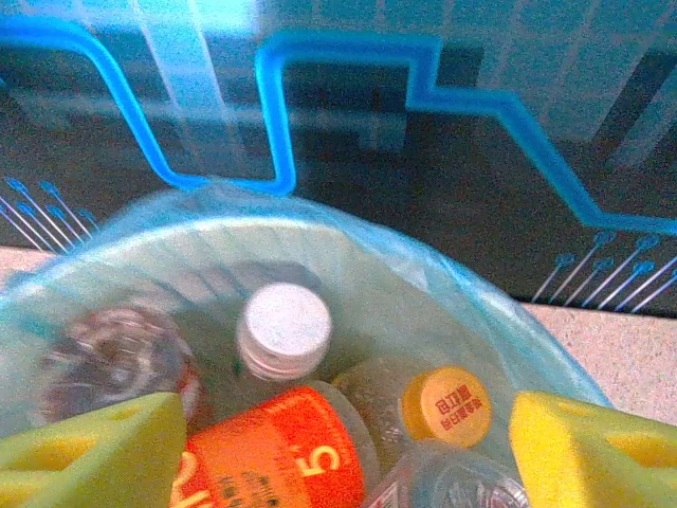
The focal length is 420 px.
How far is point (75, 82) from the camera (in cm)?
30.3
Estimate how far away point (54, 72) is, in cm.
29.9
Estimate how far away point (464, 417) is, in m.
0.148
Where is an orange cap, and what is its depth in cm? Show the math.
Location: (445, 401)
Opposite edges: (402, 397), (491, 412)
Apparent size = √((491 − 402)² + (412 − 397)²) = 90 px
True size ≈ 3.3 cm
Depth = focal length × true size ÷ apparent size = 420 × 3.3 ÷ 90 = 15.4 cm
